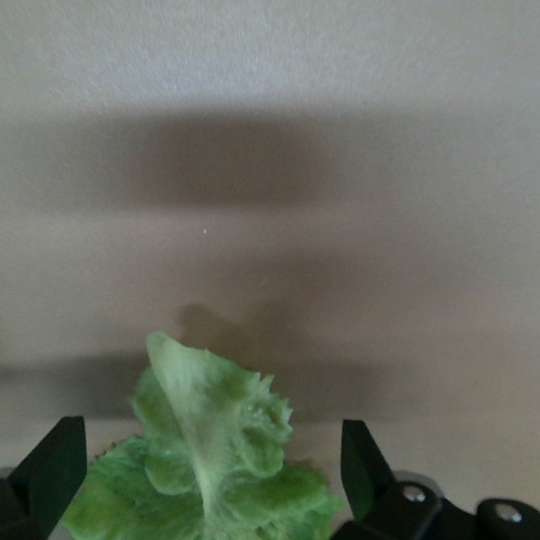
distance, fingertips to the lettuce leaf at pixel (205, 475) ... 18 mm
